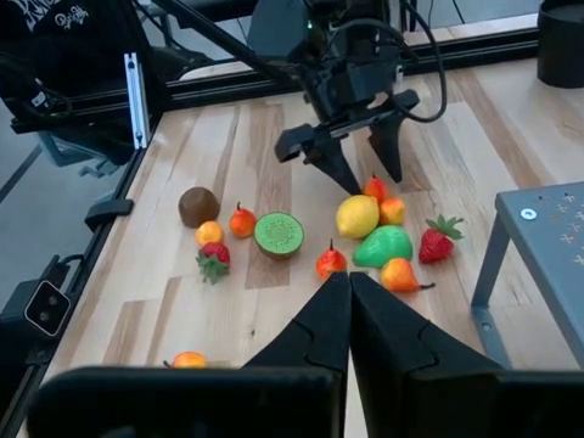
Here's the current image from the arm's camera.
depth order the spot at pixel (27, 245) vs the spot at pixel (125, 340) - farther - the spot at pixel (27, 245)
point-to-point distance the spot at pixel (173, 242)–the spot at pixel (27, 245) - 167 centimeters
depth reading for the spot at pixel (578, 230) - 22 centimeters
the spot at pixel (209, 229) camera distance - 44 centimeters
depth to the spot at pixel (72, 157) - 141 centimeters
